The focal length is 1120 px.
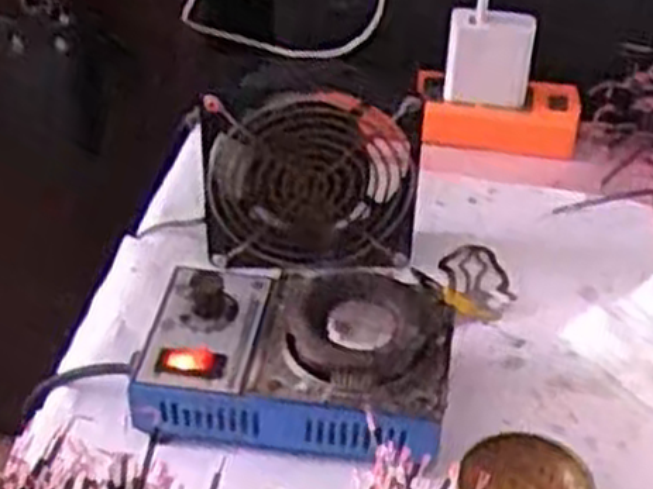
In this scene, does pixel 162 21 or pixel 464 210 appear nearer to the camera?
pixel 464 210

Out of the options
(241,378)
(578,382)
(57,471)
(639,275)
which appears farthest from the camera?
(639,275)

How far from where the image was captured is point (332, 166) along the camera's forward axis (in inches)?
24.92

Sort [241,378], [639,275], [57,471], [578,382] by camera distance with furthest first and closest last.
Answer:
[639,275] > [578,382] > [241,378] > [57,471]

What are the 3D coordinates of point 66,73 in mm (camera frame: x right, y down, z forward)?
(-185, -122, 813)

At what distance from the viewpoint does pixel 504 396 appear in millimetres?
578

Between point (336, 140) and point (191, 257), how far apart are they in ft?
0.369

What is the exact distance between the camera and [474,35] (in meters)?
0.733

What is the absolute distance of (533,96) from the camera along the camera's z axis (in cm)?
75.3

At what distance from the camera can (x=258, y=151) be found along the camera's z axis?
620 mm

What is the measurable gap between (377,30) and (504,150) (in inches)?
4.55

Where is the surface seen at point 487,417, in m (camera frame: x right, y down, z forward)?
(0.082, 0.088, 0.563)

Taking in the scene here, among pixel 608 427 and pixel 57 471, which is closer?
pixel 57 471

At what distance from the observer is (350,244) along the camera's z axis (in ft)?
2.117

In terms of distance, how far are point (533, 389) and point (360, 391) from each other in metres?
0.108

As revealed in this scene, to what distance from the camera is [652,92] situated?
75.2 centimetres

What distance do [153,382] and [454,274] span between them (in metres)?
0.204

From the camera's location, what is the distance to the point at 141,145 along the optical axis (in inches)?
32.50

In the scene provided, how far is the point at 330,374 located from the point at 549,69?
31.5 cm

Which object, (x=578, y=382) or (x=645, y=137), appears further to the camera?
(x=645, y=137)

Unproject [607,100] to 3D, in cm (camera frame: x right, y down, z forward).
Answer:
(19.0, -9.8, 75.5)

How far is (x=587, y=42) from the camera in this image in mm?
747

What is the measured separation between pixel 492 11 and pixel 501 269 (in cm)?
17.8
